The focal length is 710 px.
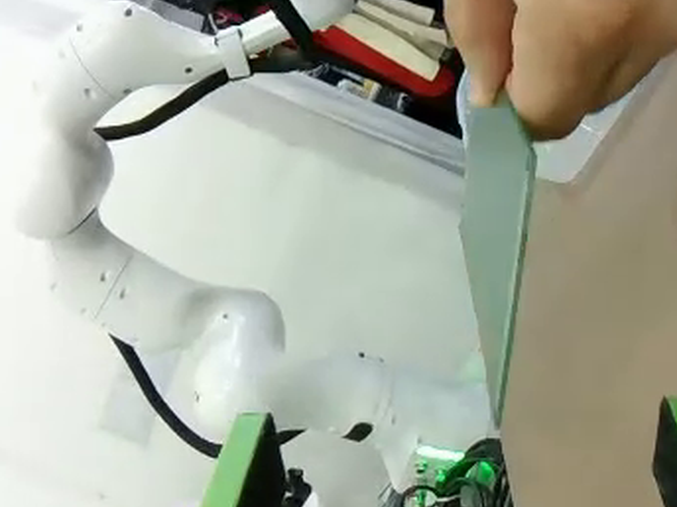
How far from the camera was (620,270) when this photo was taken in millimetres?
534

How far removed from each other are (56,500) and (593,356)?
2.796 m

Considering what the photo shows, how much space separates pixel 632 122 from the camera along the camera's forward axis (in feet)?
1.927

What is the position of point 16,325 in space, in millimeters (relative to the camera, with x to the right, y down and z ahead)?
(-1108, 251, 2263)

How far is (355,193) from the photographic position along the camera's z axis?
1943mm

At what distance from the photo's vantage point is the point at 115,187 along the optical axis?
193.6cm

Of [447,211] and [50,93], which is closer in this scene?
[50,93]

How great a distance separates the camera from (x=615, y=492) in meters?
0.441

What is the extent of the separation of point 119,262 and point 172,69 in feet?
0.785

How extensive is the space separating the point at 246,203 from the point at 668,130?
1521mm

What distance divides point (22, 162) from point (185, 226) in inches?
47.78

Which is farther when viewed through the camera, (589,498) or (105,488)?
(105,488)

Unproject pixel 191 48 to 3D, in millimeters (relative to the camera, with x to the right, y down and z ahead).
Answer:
(-171, -229, 772)

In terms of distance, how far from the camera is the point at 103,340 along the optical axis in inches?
89.73

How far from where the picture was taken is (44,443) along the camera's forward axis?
256.5cm

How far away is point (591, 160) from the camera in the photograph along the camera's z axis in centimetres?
64.3

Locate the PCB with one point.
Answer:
(498, 246)

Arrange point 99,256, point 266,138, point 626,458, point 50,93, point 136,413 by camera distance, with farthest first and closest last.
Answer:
point 136,413, point 266,138, point 99,256, point 50,93, point 626,458
